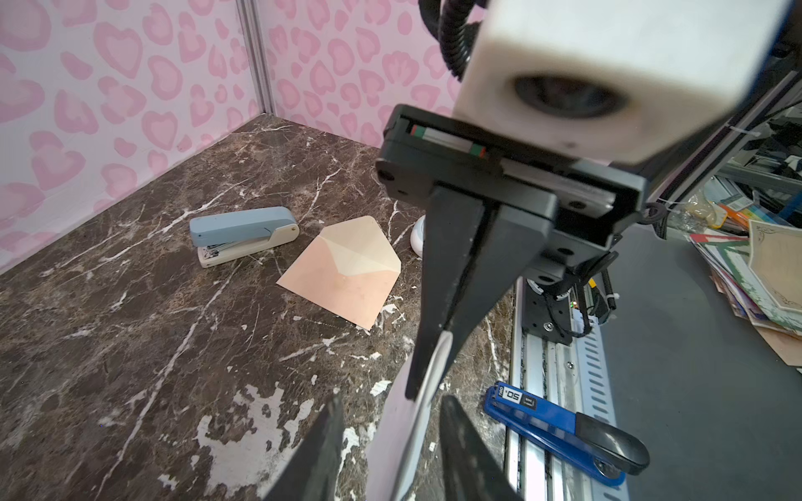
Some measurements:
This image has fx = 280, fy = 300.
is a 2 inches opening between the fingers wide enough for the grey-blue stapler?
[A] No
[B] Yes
[A] No
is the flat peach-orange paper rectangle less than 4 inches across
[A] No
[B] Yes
[A] No
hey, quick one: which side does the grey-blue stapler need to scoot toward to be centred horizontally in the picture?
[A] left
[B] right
[B] right
